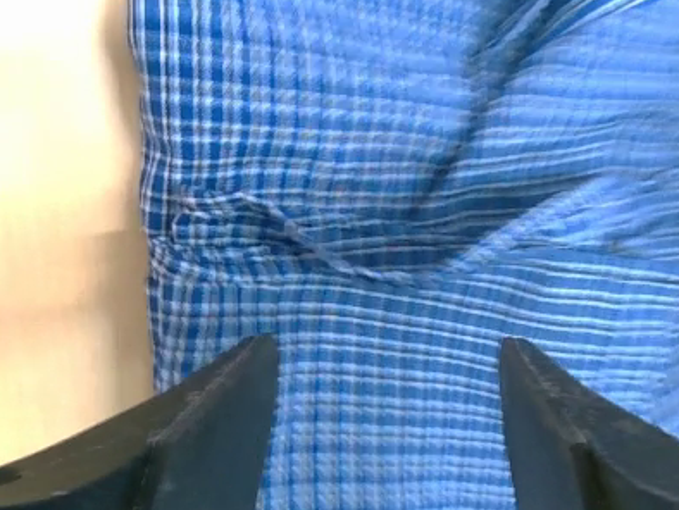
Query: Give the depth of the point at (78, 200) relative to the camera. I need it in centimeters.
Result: about 17.7 centimeters
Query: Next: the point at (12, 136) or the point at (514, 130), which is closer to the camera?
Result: the point at (12, 136)
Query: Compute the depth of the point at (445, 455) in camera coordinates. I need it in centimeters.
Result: about 20.8 centimeters
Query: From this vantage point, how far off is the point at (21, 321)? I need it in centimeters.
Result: about 17.6 centimeters
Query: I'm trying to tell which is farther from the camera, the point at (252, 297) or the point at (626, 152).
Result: the point at (626, 152)
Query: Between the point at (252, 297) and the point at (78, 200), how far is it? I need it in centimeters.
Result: about 5.0 centimeters
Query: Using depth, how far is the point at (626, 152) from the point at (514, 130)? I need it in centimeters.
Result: about 5.8 centimeters
